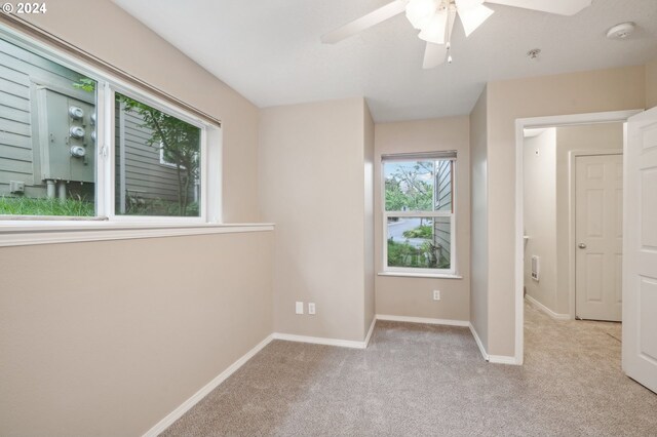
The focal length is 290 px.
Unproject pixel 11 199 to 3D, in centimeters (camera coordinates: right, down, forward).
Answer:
(-147, -9, 133)

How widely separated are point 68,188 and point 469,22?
224 centimetres

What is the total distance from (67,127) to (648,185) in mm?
3832

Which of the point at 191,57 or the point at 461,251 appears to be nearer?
the point at 191,57

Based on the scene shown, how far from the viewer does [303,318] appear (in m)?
3.04

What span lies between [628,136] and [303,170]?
2761 millimetres

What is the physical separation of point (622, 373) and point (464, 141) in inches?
102

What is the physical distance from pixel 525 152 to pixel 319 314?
400 cm

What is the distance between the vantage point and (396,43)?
2.01m

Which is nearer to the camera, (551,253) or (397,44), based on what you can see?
(397,44)

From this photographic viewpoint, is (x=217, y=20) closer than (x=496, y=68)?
Yes

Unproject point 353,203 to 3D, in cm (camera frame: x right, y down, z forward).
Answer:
(25, -15, 288)

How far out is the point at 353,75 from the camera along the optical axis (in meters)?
2.45

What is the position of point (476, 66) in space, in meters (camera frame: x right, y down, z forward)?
(1.19, -1.23, 2.30)

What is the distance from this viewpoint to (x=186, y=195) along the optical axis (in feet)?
7.90

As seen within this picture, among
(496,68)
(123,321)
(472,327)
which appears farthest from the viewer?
(472,327)

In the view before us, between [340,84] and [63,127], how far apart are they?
202 cm

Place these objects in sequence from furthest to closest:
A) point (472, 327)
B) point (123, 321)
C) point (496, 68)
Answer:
1. point (472, 327)
2. point (496, 68)
3. point (123, 321)

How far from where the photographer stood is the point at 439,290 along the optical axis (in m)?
3.54

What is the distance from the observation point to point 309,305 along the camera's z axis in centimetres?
301

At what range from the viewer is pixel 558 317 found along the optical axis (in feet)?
11.9

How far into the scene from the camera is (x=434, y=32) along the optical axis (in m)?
1.39

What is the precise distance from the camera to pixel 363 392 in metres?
2.11
